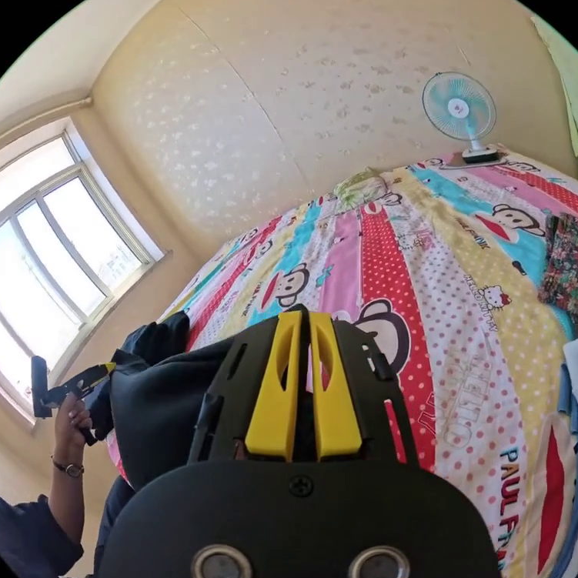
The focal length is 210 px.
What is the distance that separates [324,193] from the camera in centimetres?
141.6

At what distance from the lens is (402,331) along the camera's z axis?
0.315 metres

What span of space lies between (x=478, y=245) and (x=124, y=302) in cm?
202.7

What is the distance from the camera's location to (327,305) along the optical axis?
48.7 centimetres

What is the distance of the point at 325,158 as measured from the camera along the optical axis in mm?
1266

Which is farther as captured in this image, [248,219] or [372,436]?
[248,219]

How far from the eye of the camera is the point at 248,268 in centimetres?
98.9

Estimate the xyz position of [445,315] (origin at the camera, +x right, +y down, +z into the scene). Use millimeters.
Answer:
(251, 35, 290)

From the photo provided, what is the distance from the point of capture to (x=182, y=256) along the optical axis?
1.967 meters

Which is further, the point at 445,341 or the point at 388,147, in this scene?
the point at 388,147

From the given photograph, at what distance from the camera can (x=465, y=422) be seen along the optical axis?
160 mm

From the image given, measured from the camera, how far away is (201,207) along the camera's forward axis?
178.4 cm

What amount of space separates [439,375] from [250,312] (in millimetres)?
531

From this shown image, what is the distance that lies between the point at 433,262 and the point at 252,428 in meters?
0.468

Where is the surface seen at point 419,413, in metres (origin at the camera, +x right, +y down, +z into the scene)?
(0.159, 0.146, 0.201)

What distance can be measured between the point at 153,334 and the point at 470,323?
2.840 ft

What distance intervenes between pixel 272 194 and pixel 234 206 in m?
0.353

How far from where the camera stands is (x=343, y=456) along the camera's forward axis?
0.051 m

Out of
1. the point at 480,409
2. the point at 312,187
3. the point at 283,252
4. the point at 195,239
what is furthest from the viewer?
the point at 195,239

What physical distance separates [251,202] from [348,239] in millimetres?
1166

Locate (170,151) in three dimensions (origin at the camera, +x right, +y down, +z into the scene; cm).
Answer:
(-99.9, -119.4, 149.6)

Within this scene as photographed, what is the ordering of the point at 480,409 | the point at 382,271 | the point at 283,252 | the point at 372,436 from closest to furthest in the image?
the point at 372,436 < the point at 480,409 < the point at 382,271 < the point at 283,252

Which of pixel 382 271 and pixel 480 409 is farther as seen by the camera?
pixel 382 271
